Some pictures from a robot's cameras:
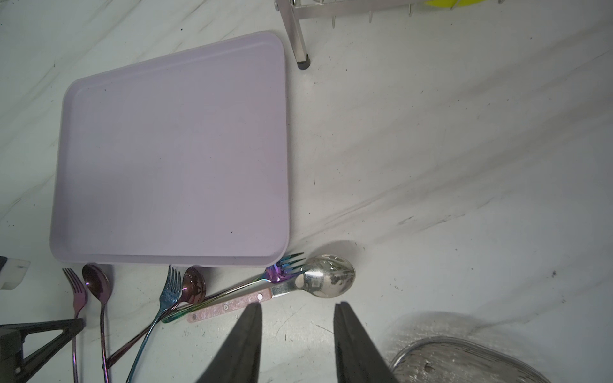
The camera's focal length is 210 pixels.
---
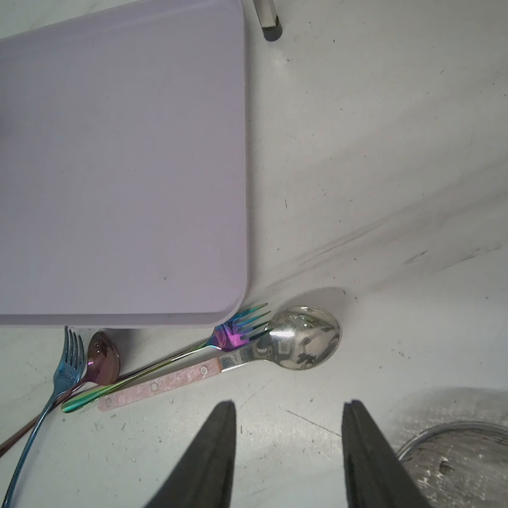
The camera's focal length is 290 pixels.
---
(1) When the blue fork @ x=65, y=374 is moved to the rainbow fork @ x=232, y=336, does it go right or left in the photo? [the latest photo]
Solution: right
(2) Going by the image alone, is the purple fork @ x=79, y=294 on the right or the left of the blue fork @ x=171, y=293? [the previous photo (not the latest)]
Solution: left
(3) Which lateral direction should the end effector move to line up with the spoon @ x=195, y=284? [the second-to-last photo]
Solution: left
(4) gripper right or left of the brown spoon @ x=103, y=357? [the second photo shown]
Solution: right
